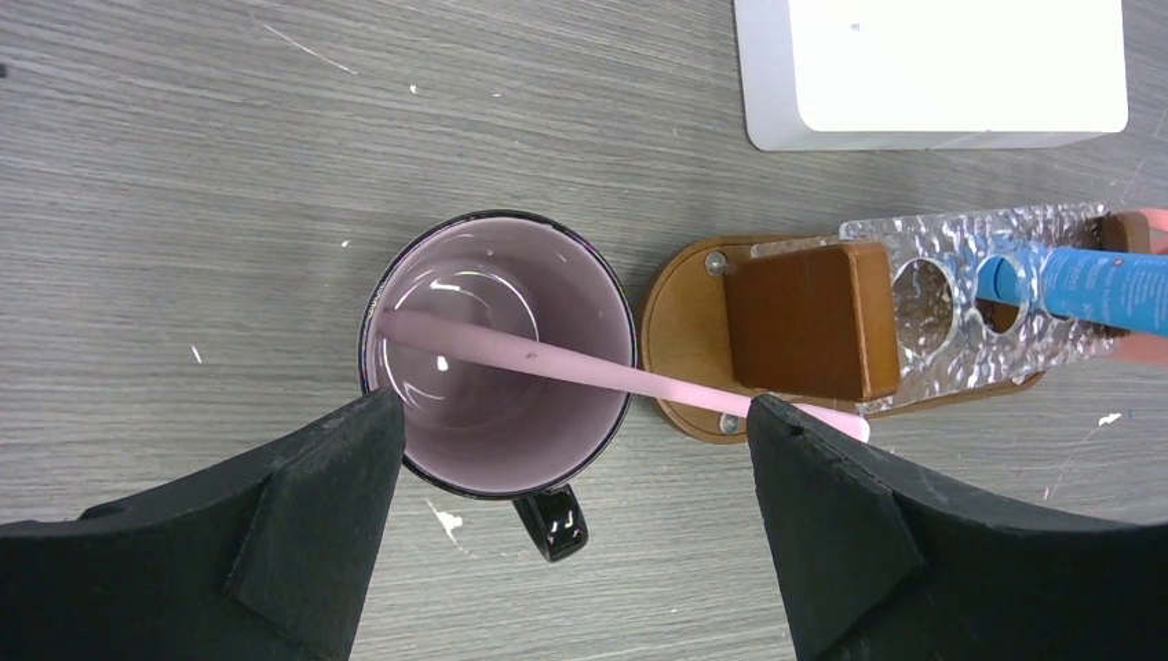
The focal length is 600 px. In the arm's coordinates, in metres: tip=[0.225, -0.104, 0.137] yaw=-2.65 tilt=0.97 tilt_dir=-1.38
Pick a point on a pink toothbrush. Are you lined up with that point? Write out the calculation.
Pink toothbrush: at (423, 331)
Where the gripper would land if lowered straight down: (473, 385)
Gap right in the image ~ -0.026 m
Gap up in the image ~ 0.022 m
Image right, in the arm's axes = (cos(yaw), sin(yaw)) = (cos(-2.65), sin(-2.65)) = (-0.882, -0.472)
Image up, in the arm's axes = (-sin(yaw), cos(yaw)) = (0.472, -0.882)
Move = gap right * image right + gap up * image up = -0.026 * (-0.882, -0.472) + 0.022 * (0.472, -0.882) = (0.033, -0.007) m
Goal = tip + move = (0.225, -0.104) + (0.033, -0.007) = (0.258, -0.111) m
Length of the move = sqrt(0.033**2 + (-0.007)**2) = 0.034 m
Lined up (within 0.02 m)? 0.034 >= 0.02, so no
